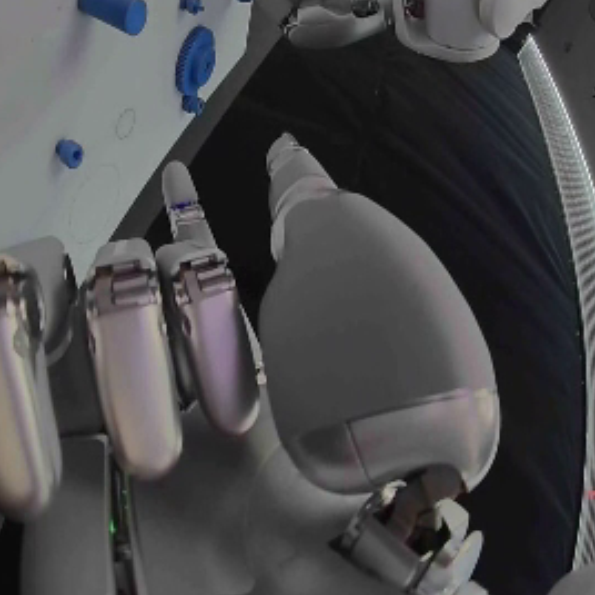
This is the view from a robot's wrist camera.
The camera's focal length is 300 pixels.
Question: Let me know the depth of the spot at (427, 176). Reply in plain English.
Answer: That's 105.1 cm.

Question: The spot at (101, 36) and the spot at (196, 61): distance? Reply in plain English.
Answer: I get 13.5 cm.

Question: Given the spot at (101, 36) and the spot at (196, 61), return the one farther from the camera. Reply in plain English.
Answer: The spot at (196, 61).

